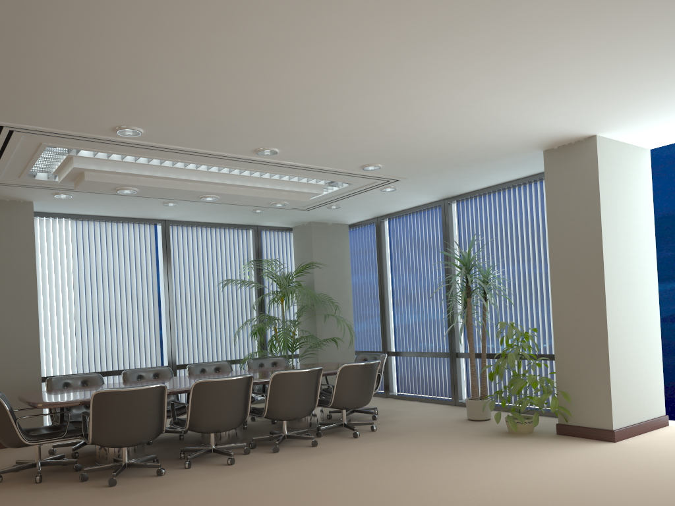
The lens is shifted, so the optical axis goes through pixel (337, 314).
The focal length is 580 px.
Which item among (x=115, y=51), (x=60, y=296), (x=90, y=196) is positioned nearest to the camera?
(x=115, y=51)

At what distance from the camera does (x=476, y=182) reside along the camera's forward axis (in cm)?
759

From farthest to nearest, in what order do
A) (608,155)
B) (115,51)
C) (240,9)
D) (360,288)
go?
1. (360,288)
2. (608,155)
3. (115,51)
4. (240,9)

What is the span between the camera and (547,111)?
16.4ft

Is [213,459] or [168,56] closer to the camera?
[168,56]

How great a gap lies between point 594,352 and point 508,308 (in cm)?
153

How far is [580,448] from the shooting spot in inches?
218

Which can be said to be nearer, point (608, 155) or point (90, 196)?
point (608, 155)

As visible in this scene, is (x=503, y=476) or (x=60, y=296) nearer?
(x=503, y=476)

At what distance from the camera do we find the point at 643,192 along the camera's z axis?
20.6ft

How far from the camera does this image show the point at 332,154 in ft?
19.5

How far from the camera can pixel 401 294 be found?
9.58 m

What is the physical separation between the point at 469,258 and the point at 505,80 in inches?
115

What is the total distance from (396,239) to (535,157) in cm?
340

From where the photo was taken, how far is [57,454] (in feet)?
21.5

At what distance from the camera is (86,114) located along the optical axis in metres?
4.51

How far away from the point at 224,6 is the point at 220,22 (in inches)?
6.9

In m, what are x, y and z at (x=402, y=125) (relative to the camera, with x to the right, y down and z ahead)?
(0.58, -1.68, 5.17)

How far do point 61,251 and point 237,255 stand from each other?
275 cm

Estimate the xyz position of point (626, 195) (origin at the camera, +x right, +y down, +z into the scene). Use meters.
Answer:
(3.01, -1.24, 6.05)

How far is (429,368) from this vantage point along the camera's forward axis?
9.12 metres

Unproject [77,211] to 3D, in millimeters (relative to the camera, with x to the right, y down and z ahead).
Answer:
(-3622, -1435, 8095)

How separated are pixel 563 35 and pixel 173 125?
305cm
